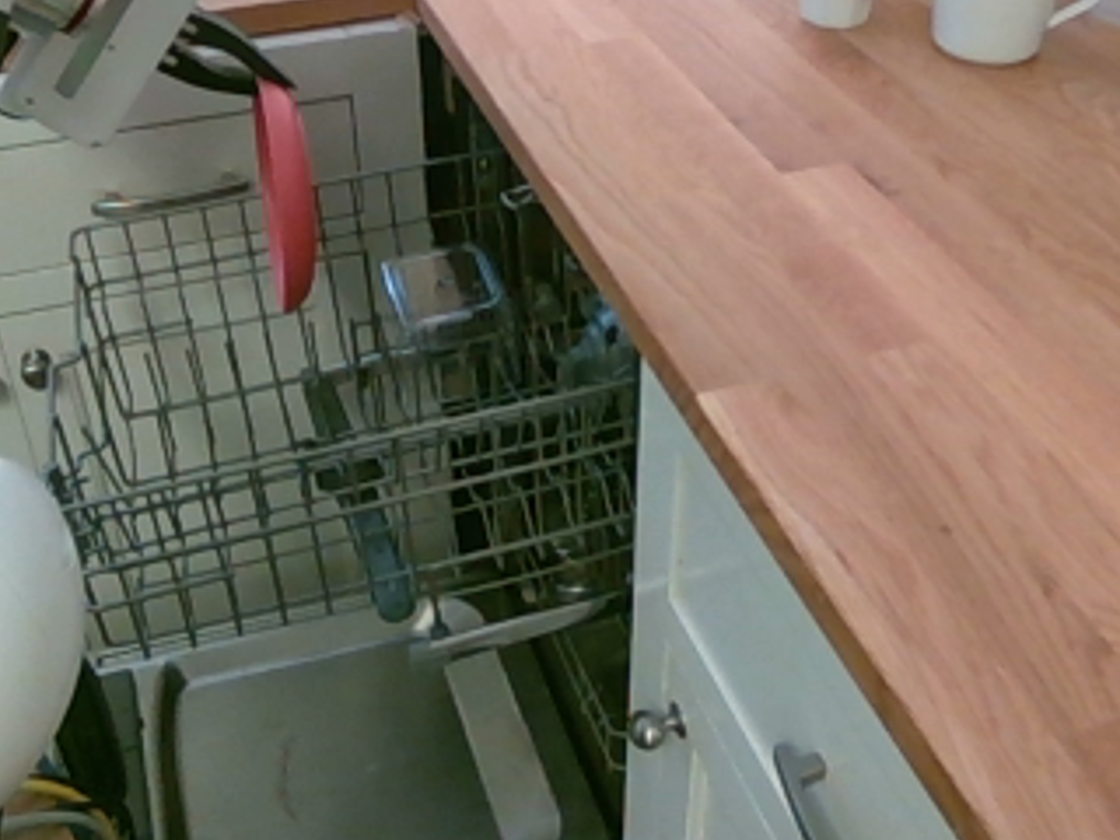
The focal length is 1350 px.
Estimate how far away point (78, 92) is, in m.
0.946
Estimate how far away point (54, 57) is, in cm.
92.4
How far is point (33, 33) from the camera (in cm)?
89.5
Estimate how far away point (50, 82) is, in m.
0.936
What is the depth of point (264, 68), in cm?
100.1
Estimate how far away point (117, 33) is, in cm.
93.3
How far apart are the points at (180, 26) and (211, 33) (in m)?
0.023
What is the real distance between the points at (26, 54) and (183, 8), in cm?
10.9
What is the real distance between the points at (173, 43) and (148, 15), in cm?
3.2
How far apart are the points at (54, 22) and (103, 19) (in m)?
0.044
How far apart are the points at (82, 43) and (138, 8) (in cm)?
4.6
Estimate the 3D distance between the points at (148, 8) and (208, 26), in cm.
4.6
